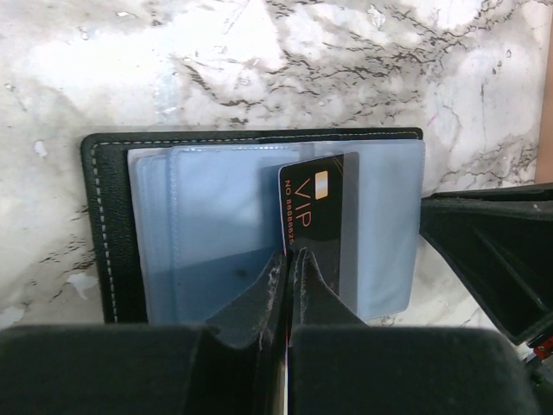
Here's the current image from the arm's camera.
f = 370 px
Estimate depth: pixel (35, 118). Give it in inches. 4.4in
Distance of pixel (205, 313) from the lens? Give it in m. 0.142m
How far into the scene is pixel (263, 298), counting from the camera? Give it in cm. 9.5cm
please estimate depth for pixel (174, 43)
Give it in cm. 12.7cm
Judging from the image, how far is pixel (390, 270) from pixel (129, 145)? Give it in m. 0.137m
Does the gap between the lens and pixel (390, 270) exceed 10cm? yes
